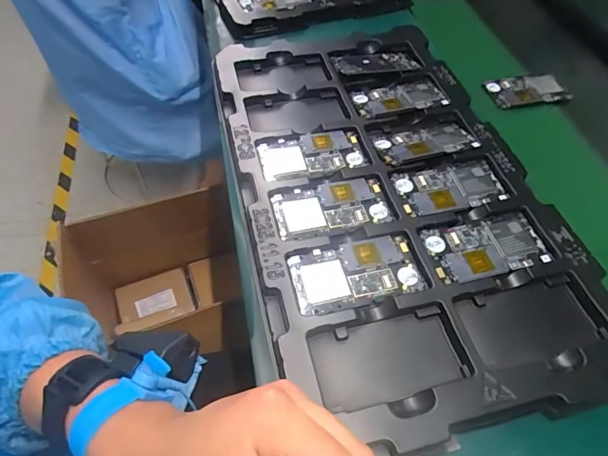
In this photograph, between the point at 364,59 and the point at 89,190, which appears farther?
the point at 89,190

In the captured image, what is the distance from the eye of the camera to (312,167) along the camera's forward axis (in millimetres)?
484

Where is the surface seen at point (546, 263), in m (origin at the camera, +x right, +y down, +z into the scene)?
(0.246, 0.036, 0.404)

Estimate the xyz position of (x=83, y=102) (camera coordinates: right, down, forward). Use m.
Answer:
(-0.577, -0.329, 1.043)

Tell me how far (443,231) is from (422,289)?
81 mm

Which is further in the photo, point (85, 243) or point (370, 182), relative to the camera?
point (85, 243)

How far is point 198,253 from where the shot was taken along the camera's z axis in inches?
40.92

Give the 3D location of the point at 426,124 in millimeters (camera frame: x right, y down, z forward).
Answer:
(164, -138, 532)

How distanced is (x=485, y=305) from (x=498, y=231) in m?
0.093

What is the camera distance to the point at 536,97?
1.994 feet

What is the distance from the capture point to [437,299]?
0.379 metres

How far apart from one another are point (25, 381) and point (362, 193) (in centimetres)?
34.8

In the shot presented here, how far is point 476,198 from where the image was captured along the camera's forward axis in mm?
462

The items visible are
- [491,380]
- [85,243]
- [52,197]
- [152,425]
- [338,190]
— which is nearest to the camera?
[152,425]

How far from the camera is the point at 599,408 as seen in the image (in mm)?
351

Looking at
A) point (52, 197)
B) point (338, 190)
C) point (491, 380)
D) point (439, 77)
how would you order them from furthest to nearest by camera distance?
point (52, 197), point (439, 77), point (338, 190), point (491, 380)

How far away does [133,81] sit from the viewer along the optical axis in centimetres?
94.7

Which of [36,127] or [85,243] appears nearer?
[85,243]

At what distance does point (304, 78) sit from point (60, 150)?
1.266 meters

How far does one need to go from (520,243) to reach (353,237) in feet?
0.581

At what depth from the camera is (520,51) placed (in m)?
0.929

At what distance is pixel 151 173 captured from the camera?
4.864 ft

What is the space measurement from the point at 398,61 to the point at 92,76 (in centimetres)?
76.3
